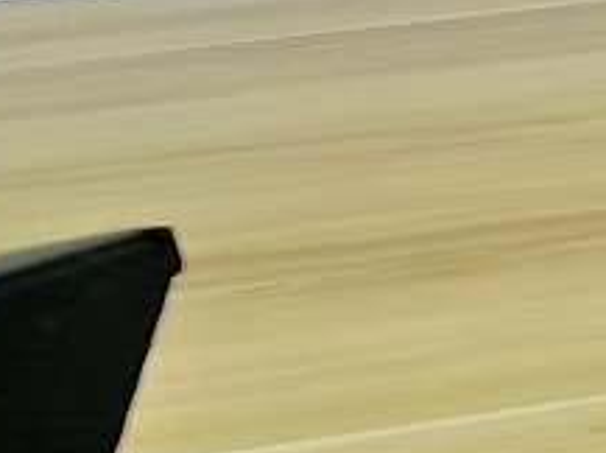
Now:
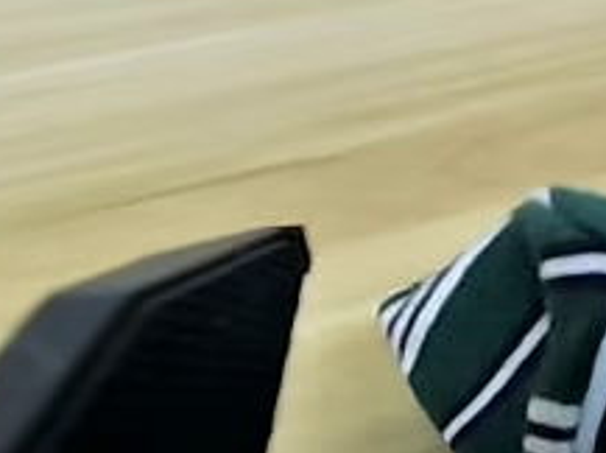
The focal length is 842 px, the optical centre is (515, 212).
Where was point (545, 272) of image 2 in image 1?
out of view
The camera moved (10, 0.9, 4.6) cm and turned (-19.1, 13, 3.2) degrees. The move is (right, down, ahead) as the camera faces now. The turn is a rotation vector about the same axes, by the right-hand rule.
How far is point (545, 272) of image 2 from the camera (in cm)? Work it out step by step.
Same point in image 1: out of view, so can't triangulate
Depth ≈ 10.4 cm
